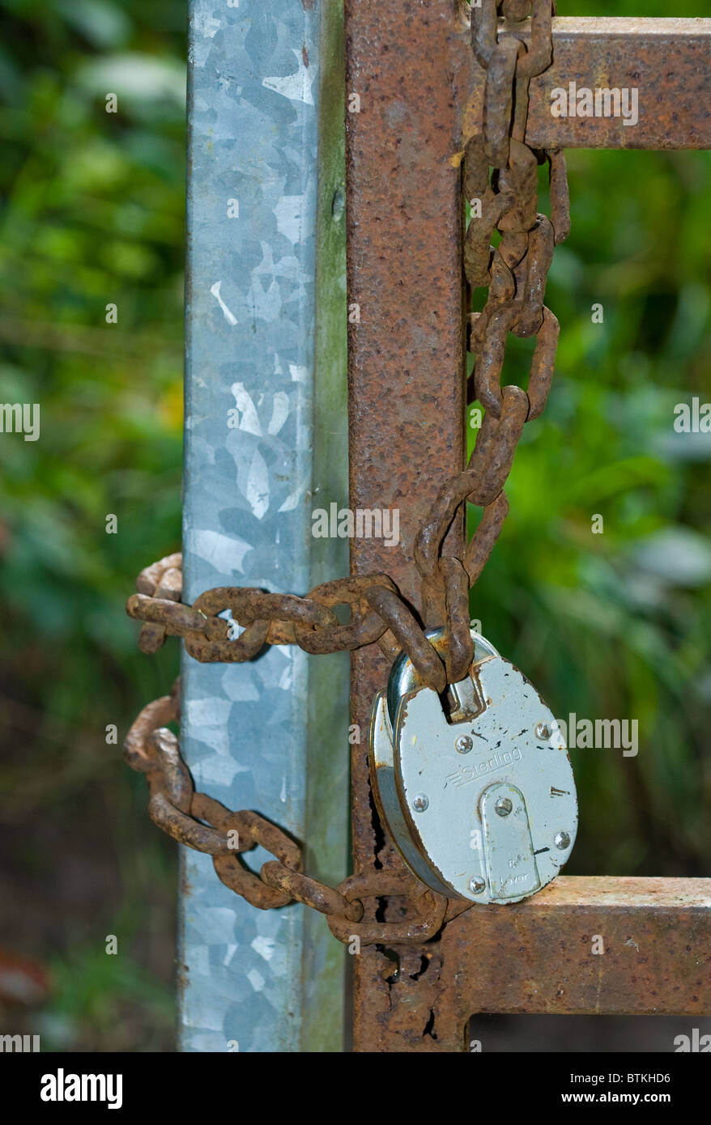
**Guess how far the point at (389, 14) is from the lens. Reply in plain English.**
The point at (389, 14) is at a depth of 0.52 m.

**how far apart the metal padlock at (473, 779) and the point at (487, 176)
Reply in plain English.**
The vector from the metal padlock at (473, 779) to the point at (487, 176) has a length of 0.19 m.

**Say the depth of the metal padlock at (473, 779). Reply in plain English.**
In this image, the depth of the metal padlock at (473, 779) is roughly 0.52 m.

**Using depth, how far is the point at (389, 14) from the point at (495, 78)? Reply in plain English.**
The actual distance between the point at (389, 14) and the point at (495, 78) is close to 0.05 m.

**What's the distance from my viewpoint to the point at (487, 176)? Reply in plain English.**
Along the camera's viewing axis, the point at (487, 176) is 0.51 m out.

